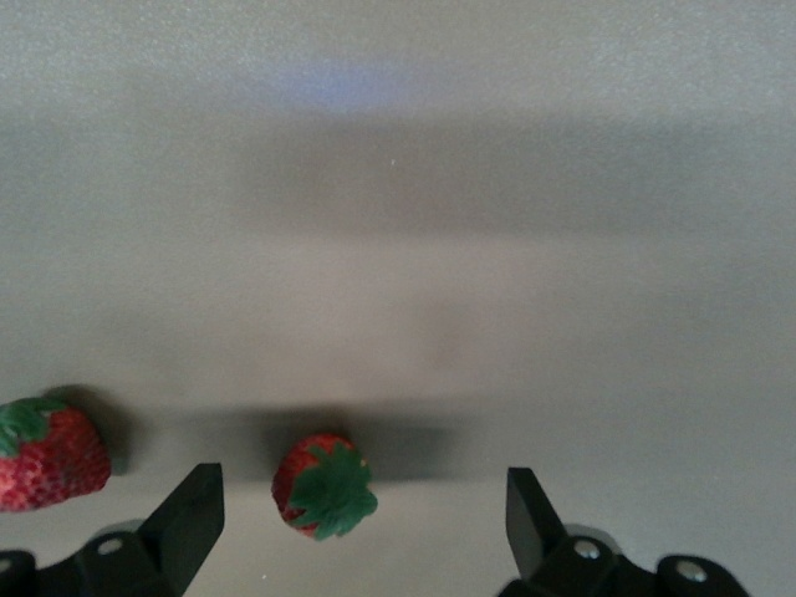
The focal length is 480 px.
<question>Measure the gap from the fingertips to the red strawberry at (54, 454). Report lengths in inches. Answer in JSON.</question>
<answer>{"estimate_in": 3.7}</answer>
